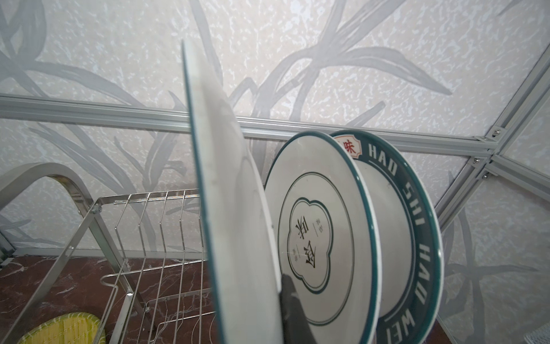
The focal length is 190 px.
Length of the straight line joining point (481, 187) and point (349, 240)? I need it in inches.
21.6

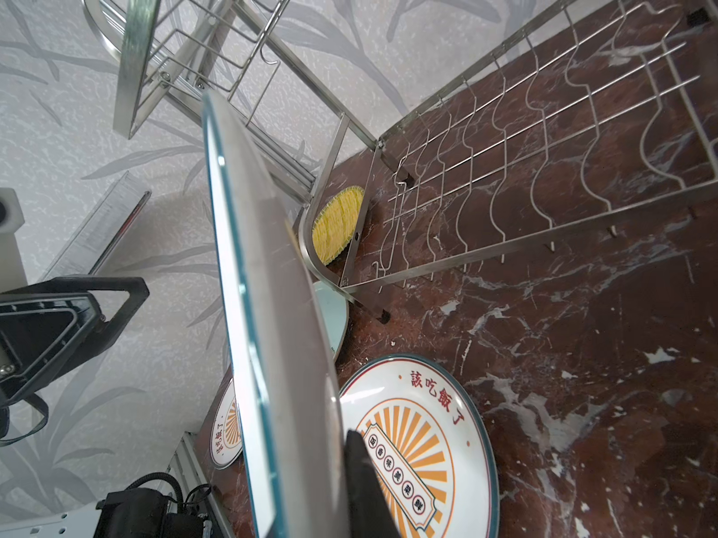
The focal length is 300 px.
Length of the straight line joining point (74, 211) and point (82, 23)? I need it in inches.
15.4

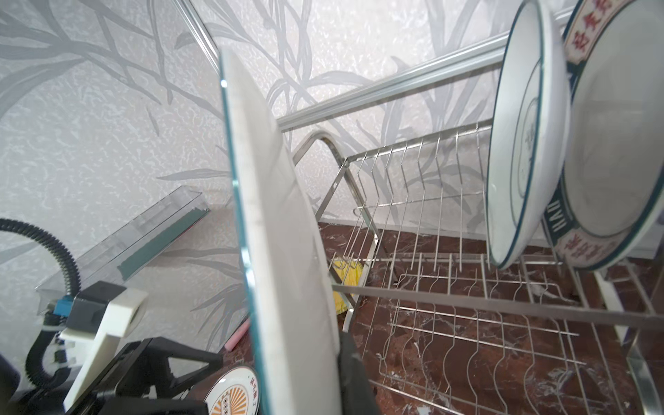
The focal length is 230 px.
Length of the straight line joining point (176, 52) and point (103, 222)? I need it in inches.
18.3

